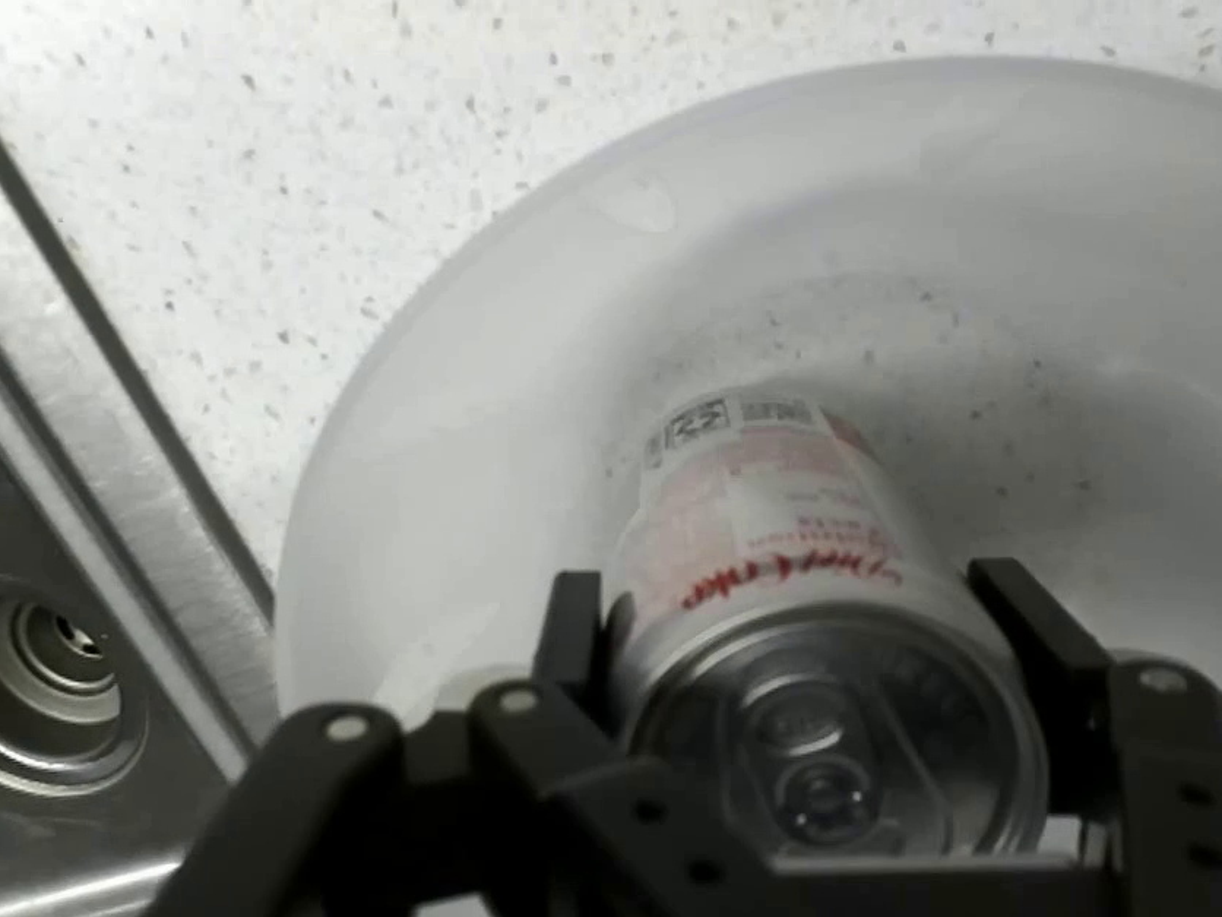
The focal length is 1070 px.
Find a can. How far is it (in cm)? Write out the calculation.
Position in the image: (816, 676)
Opposite edges: (612, 631), (985, 614)
Apparent span = √((985 − 612)² + (631 − 614)²) = 373 px
Actual span ≈ 4.9 cm
Depth = focal length × actual span / apparent span = 1070 × 4.9 / 373 = 14.1 cm
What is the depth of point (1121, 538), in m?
0.24
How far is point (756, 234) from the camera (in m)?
0.22
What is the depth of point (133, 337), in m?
0.25
